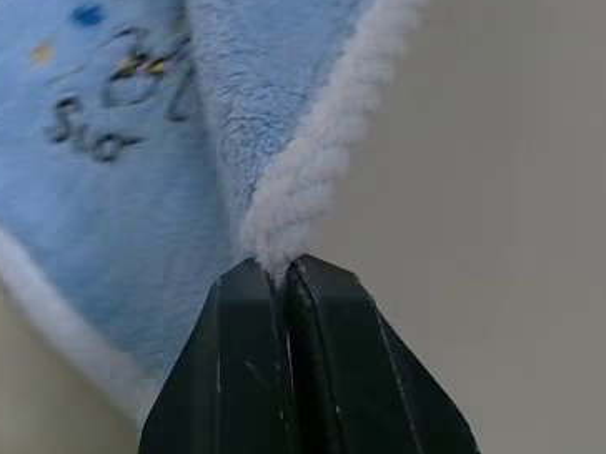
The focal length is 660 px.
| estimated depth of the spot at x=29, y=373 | 14.8 centimeters |
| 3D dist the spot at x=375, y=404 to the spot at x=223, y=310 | 2.1 centimeters |
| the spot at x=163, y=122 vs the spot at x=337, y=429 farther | The spot at x=163, y=122 |
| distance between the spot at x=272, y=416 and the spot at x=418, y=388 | 1.6 centimeters |
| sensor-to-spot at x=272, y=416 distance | 6.4 centimeters |
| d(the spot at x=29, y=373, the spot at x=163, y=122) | 7.1 centimeters |
